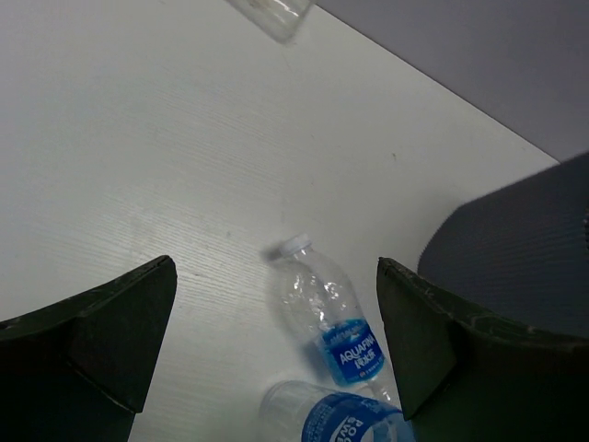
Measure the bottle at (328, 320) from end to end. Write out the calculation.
Physical size ≈ 15.2 cm
Opposite edges: (289, 239), (360, 386)
Size in the image = √((360 - 289)² + (386 - 239)²) = 163 px
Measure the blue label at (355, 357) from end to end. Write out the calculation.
Physical size ≈ 5.4 cm
Opposite edges: (345, 322), (363, 380)
Size in the image = √((363 - 345)² + (380 - 322)²) = 61 px
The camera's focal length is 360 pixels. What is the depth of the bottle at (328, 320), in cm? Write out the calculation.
Depth = focal length × physical size / size in the image = 360 × 15.2 / 163 = 33.6 cm
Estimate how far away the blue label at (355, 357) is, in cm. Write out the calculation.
Depth = focal length × physical size / size in the image = 360 × 5.4 / 61 = 31.9 cm
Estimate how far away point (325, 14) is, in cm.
49.9
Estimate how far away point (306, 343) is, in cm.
37.3
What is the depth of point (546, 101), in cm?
55.7
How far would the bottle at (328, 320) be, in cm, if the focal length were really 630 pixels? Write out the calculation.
Depth = focal length × physical size / size in the image = 630 × 15.2 / 163 = 58.7 cm
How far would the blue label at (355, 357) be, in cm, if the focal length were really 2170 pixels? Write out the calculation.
Depth = focal length × physical size / size in the image = 2170 × 5.4 / 61 = 192.1 cm
